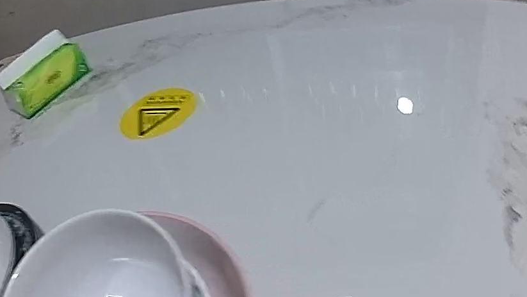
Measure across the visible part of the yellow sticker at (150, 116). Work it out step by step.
Actual span ≈ 9.8 cm
Opposite edges: (121, 131), (195, 94)
Span in the image = √((195 - 121)² + (131 - 94)²) = 83 px
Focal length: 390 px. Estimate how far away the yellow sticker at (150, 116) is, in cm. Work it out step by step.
Depth = focal length × actual span / span in the image = 390 × 9.8 / 83 = 46.0 cm
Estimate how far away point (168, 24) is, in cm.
65.5
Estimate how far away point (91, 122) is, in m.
0.48
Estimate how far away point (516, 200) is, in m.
0.26
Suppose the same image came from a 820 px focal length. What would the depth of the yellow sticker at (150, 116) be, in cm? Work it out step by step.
Depth = focal length × actual span / span in the image = 820 × 9.8 / 83 = 96.8 cm
